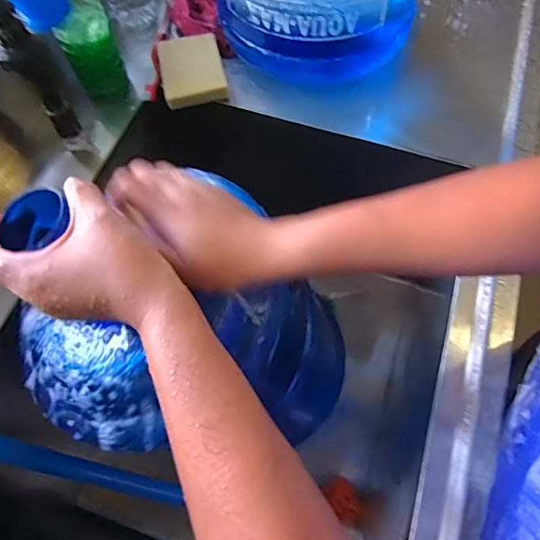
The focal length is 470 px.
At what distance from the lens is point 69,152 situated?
1.892 feet

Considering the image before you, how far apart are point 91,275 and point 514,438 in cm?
31.2

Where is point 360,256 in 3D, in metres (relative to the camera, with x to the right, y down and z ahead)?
(0.063, -0.010, 0.321)

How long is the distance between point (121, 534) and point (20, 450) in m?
0.32

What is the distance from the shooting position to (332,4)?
0.47m

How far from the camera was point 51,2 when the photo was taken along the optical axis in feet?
0.61

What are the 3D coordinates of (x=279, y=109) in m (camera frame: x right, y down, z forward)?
(0.013, -0.201, 0.574)

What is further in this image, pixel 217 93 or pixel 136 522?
pixel 136 522

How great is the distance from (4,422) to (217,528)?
0.39 meters

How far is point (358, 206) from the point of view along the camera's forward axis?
0.33 m

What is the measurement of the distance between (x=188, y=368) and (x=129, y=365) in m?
0.10

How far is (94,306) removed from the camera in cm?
29.9

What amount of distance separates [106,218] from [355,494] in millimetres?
571

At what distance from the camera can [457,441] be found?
42.1cm

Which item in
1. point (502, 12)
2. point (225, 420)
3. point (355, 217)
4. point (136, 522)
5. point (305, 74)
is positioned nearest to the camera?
point (225, 420)

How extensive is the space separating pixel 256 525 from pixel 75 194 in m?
0.22

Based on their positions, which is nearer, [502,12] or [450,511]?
[450,511]

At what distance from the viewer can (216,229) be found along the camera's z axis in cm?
33.4

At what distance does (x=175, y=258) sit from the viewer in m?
0.33

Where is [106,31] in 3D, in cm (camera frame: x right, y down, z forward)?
(-18.5, -27.0, 52.1)

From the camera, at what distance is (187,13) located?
1.994 feet

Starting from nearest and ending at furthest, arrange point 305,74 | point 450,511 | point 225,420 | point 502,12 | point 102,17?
point 225,420 < point 450,511 < point 102,17 < point 305,74 < point 502,12

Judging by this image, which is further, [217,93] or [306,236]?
[217,93]
